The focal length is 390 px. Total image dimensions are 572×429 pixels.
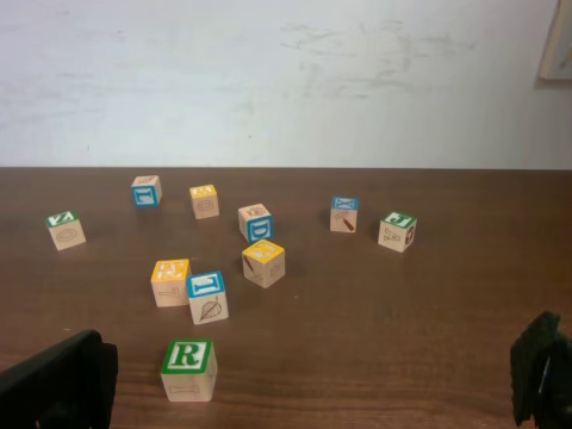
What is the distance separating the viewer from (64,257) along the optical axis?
42.5cm

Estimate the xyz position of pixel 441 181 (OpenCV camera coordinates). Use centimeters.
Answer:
(23.5, -4.9, 57.7)

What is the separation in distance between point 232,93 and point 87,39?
21.4cm

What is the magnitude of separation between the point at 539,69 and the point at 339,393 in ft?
1.746

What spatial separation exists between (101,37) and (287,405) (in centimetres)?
53.8

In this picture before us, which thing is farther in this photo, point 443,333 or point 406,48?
point 406,48

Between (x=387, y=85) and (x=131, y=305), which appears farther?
(x=387, y=85)

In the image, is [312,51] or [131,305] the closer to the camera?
[131,305]

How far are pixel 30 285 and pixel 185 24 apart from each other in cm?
37.9

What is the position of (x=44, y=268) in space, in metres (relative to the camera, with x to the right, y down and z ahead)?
(-0.254, 0.057, 0.411)

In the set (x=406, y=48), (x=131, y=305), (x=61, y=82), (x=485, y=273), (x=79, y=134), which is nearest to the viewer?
(x=131, y=305)

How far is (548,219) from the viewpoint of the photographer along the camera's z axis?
476mm

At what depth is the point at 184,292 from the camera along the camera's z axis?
348 mm

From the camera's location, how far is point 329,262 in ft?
1.335

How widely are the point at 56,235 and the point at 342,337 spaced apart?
0.329 meters

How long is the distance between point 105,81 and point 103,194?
17.0 centimetres

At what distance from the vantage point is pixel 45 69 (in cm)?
57.0

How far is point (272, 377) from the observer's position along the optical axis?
28.8cm

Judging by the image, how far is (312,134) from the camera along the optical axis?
1.970ft

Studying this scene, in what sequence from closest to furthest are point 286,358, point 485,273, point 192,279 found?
point 286,358
point 192,279
point 485,273

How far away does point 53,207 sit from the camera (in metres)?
0.527

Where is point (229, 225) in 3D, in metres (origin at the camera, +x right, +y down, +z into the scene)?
(-0.069, 0.014, 0.477)

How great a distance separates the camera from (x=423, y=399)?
26.8cm
